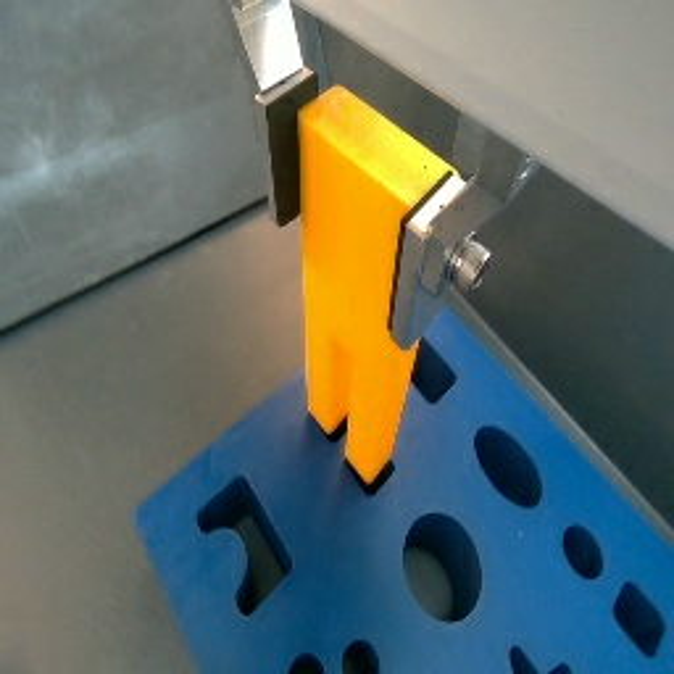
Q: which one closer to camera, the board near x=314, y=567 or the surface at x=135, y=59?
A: the board near x=314, y=567
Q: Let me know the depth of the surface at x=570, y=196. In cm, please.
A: 30 cm
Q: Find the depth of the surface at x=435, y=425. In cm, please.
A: 26 cm
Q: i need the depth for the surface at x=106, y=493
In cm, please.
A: 27 cm
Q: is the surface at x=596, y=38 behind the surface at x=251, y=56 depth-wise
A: no
